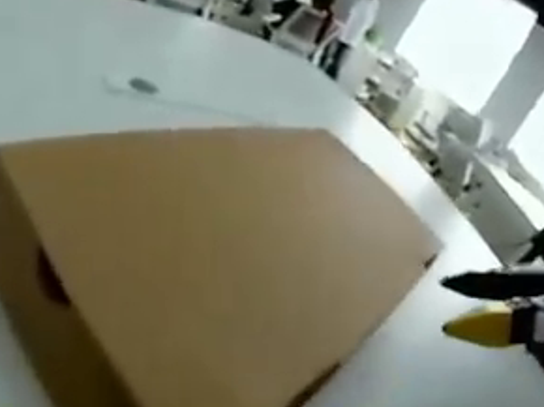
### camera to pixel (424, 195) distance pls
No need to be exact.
Pixel (424, 195) sits about 29 in away.

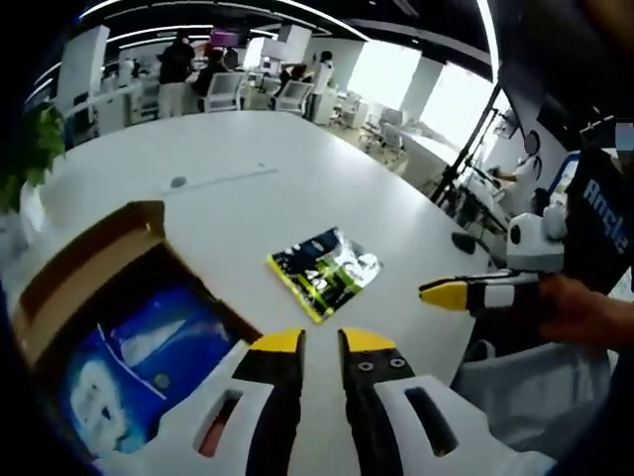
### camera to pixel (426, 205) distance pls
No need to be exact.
Pixel (426, 205) sits about 25 in away.

